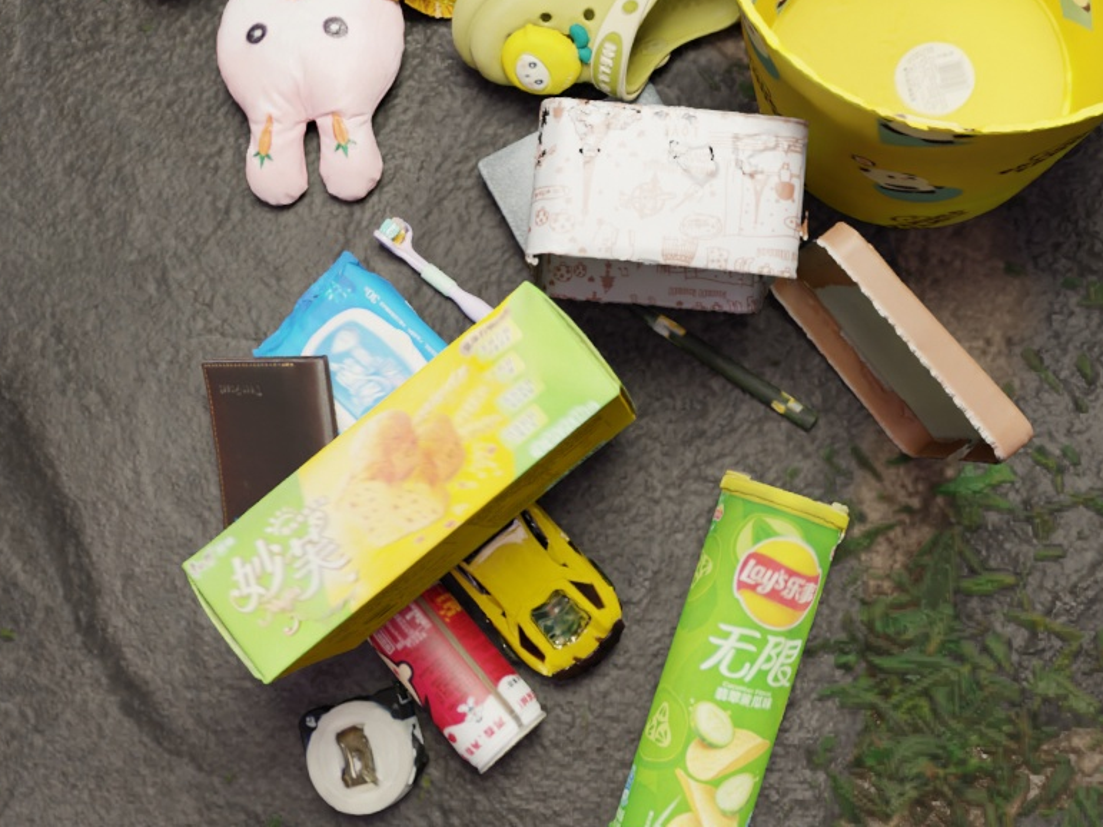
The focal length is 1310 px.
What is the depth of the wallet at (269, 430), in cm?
77.7
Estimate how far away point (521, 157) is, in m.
0.79
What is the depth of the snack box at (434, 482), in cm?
65.3
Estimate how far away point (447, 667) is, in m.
0.72
